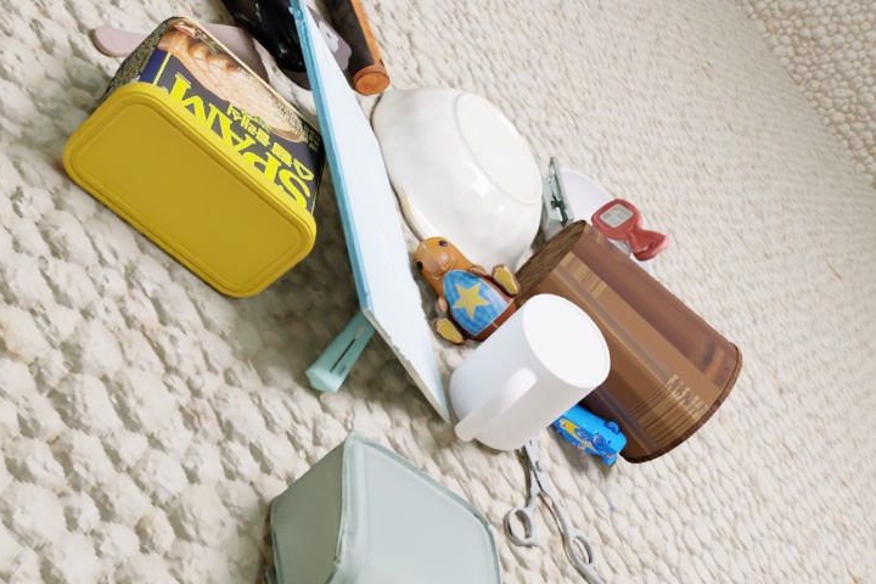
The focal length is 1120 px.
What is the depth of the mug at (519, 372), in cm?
76.2
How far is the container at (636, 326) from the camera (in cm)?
91.1
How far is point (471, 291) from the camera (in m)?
0.816
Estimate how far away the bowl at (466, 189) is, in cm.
94.6
